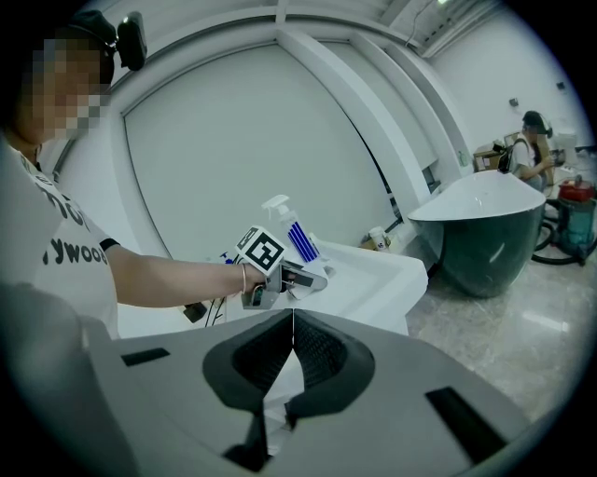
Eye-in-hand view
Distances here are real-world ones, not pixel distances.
Operator: Can you estimate how far the spot at (x=257, y=182) is from the spot at (x=395, y=123)?
Robot: Approx. 40.7 inches.
Operator: Camera-to-spot at (x=284, y=136) range?
Robot: Approx. 29.6 inches.
Operator: what depth is the spot at (x=257, y=182) at
Robot: Approx. 29.4 inches.
Operator: How far from the camera would you say the spot at (x=350, y=201) is?
Robot: Approx. 34.9 inches.
